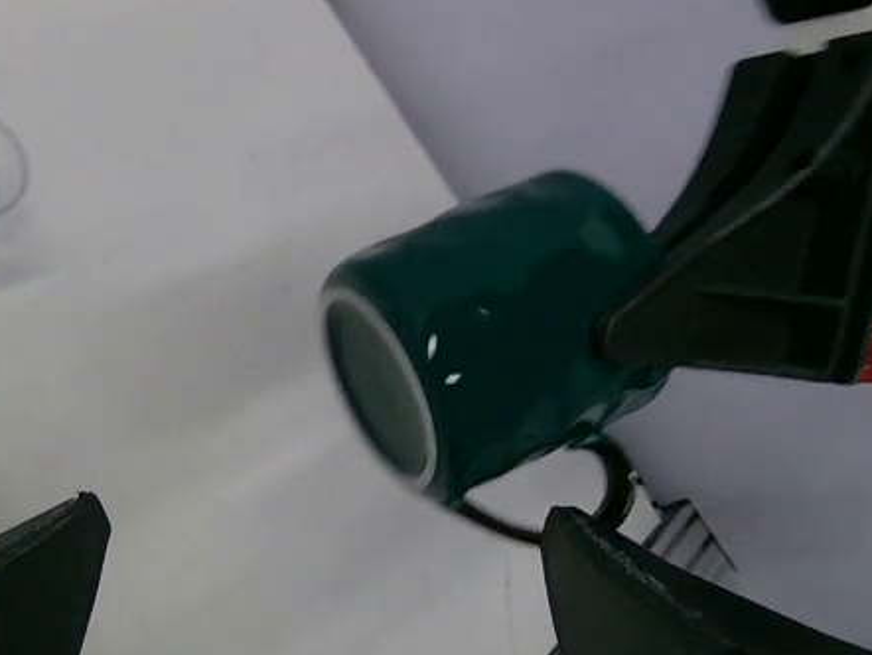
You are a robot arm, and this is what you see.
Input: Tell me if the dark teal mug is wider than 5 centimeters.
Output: yes
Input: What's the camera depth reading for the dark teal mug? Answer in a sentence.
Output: The depth is 21.6 centimeters.
